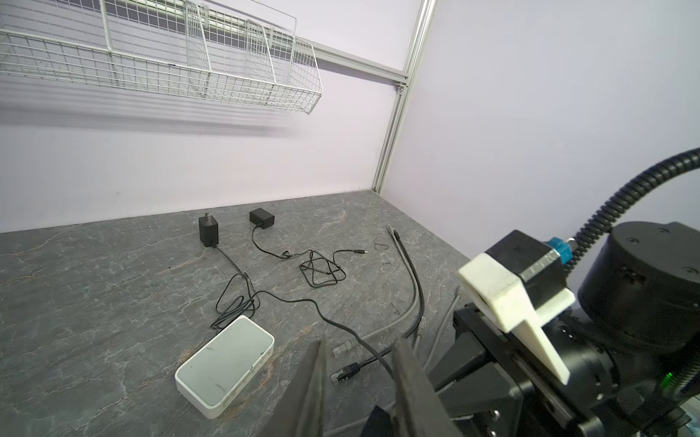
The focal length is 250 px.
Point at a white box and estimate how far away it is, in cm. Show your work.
Position in the image: (212, 377)
Opposite edges: (204, 344), (247, 383)
Size in pixels = √((247 - 204)² + (383 - 344)²) = 58 px
Actual size ≈ 7.4 cm
Distance = focal length · actual size / size in pixels = 250 · 7.4 / 58 = 31.9 cm
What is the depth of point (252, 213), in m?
0.600
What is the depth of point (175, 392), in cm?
29.5
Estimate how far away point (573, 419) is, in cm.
13.8
